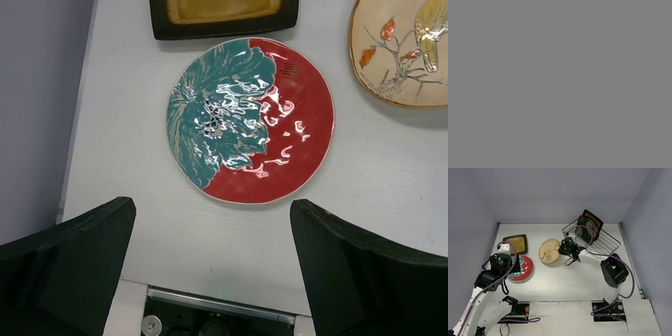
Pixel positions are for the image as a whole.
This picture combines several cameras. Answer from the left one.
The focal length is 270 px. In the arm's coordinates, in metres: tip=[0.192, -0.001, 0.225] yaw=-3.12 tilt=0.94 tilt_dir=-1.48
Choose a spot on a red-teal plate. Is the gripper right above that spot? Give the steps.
Red-teal plate: at (251, 119)
Spot straight below the gripper: (233, 194)
Error right in the picture ≈ 0.023 m
Error up in the picture ≈ 0.099 m
Picture right, in the arm's axes = (cos(yaw), sin(yaw)) = (cos(-3.12), sin(-3.12)) = (-1.000, -0.022)
Picture up, in the arm's axes = (-sin(yaw), cos(yaw)) = (0.022, -1.000)
Move = error right * picture right + error up * picture up = 0.023 * (-1.000, -0.022) + 0.099 * (0.022, -1.000) = (-0.021, -0.100) m
Target = tip + move = (0.192, -0.001) + (-0.021, -0.100) = (0.171, -0.101) m
Distance to move = sqrt((-0.021)^2 + (-0.100)^2) = 0.102 m
Lined up (within 0.02 m)? 0.102 >= 0.02, so no
